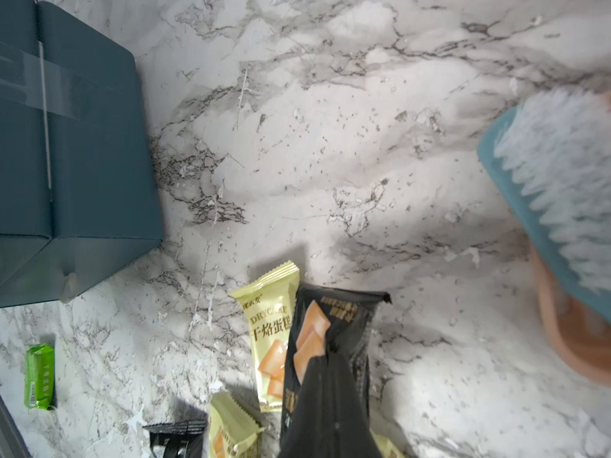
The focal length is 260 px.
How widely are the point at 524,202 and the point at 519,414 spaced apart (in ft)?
0.299

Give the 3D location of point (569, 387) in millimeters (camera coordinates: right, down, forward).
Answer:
(112, 63, 102)

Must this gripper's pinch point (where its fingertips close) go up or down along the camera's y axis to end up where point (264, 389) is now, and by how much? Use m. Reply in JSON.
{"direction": "down", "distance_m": 0.042}

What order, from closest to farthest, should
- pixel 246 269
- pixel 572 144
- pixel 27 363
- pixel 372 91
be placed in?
pixel 572 144 → pixel 372 91 → pixel 246 269 → pixel 27 363

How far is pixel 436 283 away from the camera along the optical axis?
0.429ft

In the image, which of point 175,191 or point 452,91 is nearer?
point 452,91

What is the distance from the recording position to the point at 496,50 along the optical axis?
0.403ft

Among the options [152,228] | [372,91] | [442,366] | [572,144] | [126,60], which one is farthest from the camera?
[126,60]

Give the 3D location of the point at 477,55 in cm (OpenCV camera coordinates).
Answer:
(9.0, -8.4, 12.7)

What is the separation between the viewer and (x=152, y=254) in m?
0.260

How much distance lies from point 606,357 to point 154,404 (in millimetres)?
312

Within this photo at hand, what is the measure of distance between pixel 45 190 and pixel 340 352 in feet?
0.704

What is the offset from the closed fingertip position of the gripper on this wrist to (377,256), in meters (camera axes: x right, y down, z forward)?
(0.036, -0.035, 0.052)

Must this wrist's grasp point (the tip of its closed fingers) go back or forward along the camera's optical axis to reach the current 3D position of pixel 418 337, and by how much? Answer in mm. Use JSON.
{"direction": "forward", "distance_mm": 39}

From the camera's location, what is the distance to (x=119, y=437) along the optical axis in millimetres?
270

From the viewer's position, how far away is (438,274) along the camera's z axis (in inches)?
5.14

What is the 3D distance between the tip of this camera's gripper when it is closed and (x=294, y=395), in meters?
0.024

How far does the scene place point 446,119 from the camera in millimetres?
133

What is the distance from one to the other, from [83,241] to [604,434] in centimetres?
30.5

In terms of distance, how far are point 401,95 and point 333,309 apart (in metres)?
0.119

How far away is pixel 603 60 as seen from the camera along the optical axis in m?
0.102

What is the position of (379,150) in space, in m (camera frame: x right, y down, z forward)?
(0.044, -0.044, 0.151)

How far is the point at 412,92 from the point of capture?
5.62 inches

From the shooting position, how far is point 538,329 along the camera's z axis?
0.109 meters

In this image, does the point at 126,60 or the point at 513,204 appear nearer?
the point at 513,204

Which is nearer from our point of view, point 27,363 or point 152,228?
point 152,228
